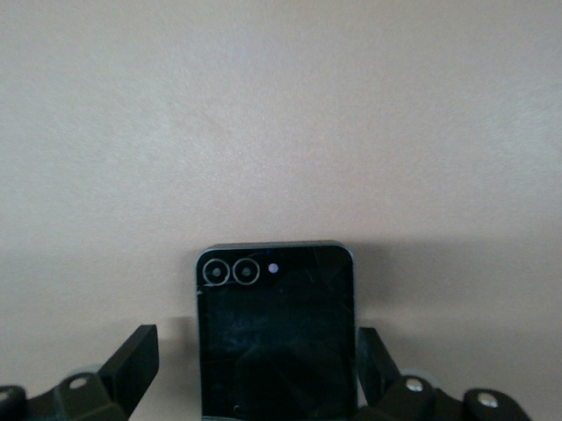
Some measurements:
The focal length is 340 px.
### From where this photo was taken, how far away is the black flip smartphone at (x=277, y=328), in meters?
About 0.150 m

